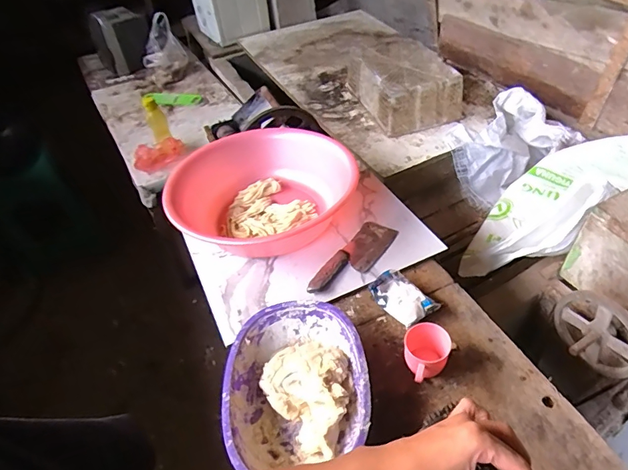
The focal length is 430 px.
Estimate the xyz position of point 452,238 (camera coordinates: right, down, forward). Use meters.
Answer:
(0.487, 0.013, 1.476)

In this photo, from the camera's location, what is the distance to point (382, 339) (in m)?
0.773

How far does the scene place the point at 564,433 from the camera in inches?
24.33

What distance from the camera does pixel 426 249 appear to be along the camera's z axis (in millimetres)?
899

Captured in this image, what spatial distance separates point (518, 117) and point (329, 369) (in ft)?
4.516

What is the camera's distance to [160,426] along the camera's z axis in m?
1.640

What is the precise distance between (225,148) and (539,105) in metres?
1.182

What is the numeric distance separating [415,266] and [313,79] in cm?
142.6

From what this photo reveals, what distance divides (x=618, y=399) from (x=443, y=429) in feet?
2.881

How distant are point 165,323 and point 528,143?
1587 millimetres

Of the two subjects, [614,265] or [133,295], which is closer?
[614,265]

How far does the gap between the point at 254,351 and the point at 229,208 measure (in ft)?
1.416

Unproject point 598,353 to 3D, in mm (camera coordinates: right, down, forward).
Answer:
(634, 264, 900)

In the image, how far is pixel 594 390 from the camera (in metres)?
0.972

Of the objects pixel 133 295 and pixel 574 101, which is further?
pixel 133 295

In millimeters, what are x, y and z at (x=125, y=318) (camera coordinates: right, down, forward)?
(-767, 346, 1826)

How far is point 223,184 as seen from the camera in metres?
1.086

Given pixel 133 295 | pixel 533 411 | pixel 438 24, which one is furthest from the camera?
pixel 438 24

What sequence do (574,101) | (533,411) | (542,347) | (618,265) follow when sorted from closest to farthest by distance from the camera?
(533,411), (618,265), (542,347), (574,101)

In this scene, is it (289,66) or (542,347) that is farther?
(289,66)

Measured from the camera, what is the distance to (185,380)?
5.656 ft

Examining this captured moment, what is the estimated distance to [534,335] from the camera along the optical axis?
1140 mm

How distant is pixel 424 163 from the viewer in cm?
153.6
